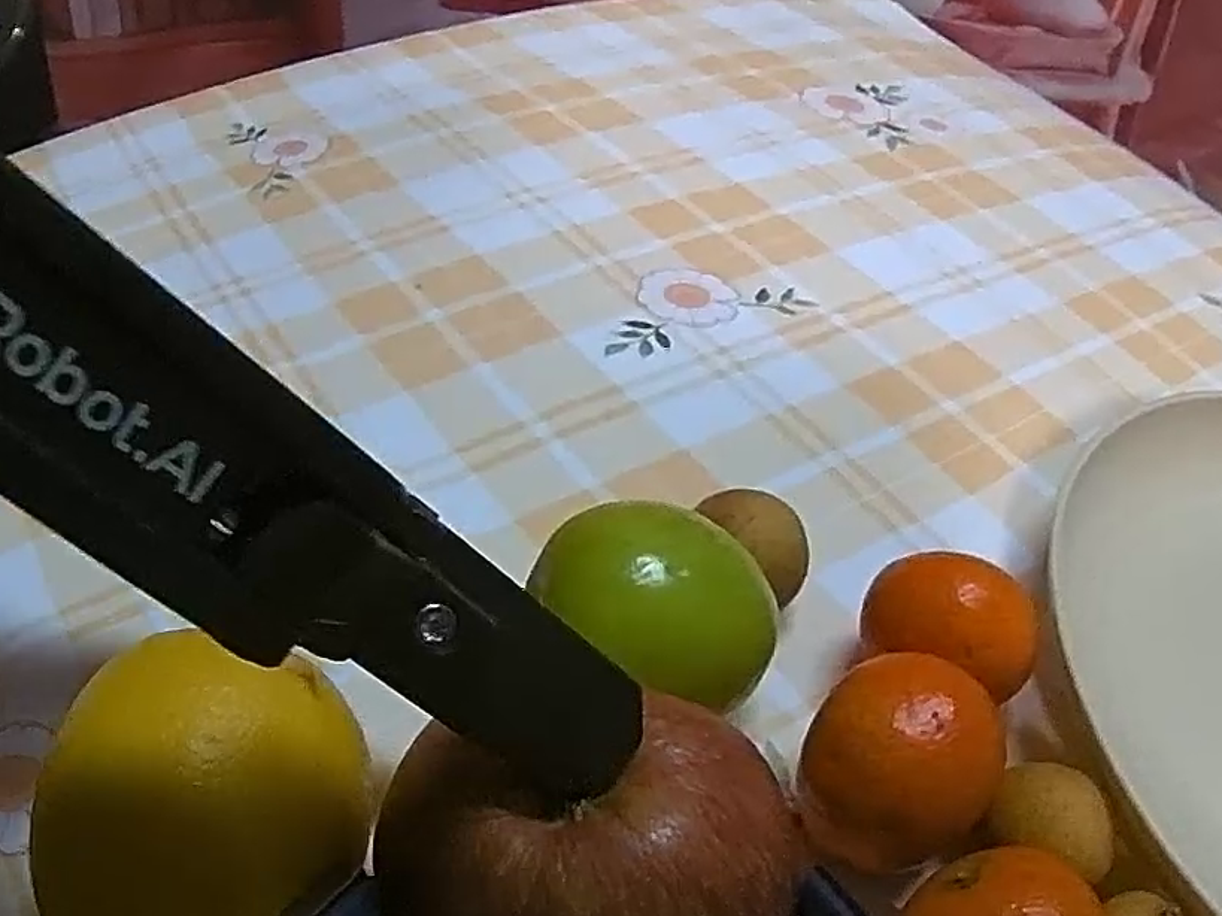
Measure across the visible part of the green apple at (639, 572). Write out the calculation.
True span ≈ 4.5 cm
Endpoints: (572, 516), (763, 674)
Apparent span = √((763 - 572)² + (674 - 516)²) = 248 px
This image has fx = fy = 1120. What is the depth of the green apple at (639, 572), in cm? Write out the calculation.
Distance from the camera = focal length · true span / apparent span = 1120 · 4.5 / 248 = 20.3 cm
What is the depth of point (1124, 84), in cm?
62.2
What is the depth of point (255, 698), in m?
0.162
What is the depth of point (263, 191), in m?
0.352
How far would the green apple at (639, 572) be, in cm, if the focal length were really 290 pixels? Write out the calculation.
Distance from the camera = focal length · true span / apparent span = 290 · 4.5 / 248 = 5.3 cm
